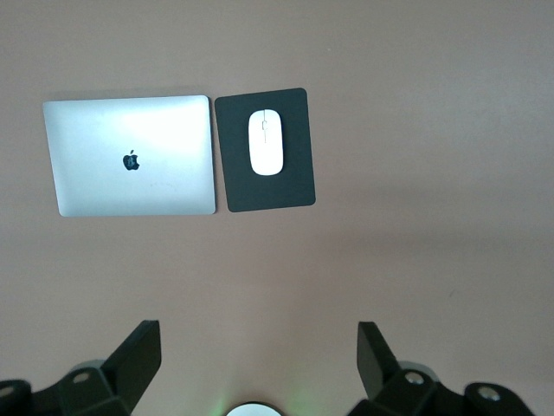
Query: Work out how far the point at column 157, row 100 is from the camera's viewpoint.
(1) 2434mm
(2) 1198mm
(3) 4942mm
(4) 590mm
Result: 4
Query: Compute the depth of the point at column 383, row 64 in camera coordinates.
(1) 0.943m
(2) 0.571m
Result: 2
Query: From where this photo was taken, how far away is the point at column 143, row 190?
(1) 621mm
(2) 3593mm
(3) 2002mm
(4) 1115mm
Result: 1
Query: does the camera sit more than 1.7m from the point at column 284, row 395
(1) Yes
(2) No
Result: 2
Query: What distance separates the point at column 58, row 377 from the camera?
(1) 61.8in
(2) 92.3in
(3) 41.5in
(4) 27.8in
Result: 4
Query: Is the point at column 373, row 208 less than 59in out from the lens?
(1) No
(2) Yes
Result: 2
